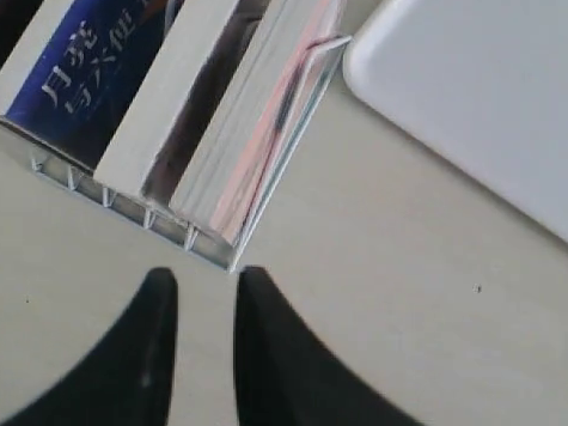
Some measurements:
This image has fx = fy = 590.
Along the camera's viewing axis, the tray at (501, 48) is 17 inches out.
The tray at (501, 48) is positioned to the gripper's right.
